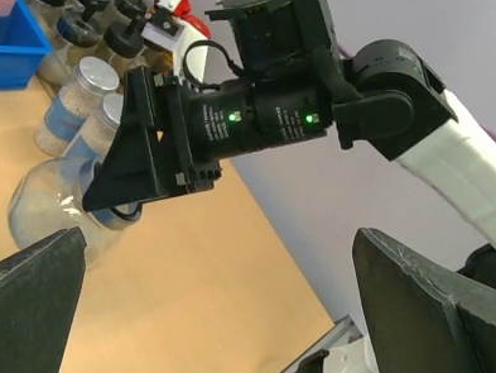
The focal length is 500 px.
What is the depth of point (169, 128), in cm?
38.2
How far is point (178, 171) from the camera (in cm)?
38.6
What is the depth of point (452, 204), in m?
0.389
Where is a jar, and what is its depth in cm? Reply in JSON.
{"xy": [92, 81], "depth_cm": 60.5}
